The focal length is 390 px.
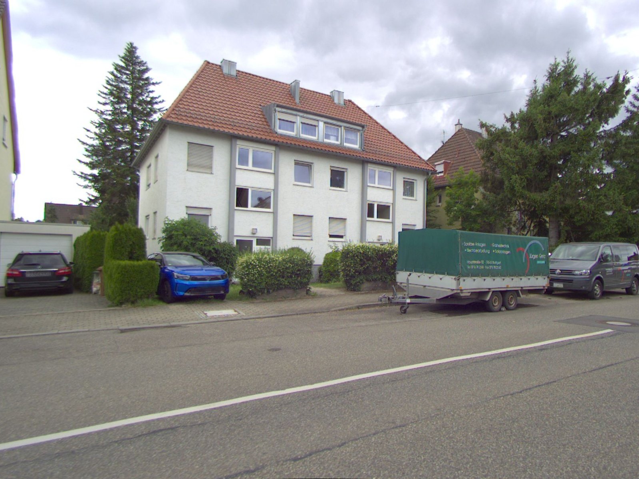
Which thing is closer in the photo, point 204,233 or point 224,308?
point 224,308

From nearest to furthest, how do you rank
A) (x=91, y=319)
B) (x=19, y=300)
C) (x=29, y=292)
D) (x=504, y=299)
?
(x=91, y=319)
(x=504, y=299)
(x=19, y=300)
(x=29, y=292)

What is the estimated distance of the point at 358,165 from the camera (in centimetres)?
2282

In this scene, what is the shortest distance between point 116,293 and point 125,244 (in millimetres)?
1626

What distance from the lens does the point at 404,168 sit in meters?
24.7

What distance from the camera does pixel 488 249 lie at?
33.7ft

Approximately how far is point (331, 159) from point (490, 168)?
41.3 feet

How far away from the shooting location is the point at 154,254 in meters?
19.0

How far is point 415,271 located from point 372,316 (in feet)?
6.73

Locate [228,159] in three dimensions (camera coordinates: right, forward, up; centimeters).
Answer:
(-433, 1873, 366)

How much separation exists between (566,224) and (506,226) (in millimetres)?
7197

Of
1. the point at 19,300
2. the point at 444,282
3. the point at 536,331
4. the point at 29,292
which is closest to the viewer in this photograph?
the point at 536,331

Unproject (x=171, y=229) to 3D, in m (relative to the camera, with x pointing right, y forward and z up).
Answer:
(-6.20, 16.49, 0.39)

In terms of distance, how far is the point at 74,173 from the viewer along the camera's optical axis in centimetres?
3827

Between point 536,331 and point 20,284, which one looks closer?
point 536,331

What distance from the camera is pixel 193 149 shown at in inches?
710

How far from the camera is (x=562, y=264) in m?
13.9

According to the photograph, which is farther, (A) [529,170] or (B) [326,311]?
(A) [529,170]

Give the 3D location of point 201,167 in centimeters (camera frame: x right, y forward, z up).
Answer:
(-545, 1821, 319)

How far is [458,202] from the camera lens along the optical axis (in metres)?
27.9

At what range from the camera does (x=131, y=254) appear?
36.3 ft

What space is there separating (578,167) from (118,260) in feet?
77.7

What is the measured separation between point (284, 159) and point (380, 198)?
641 centimetres
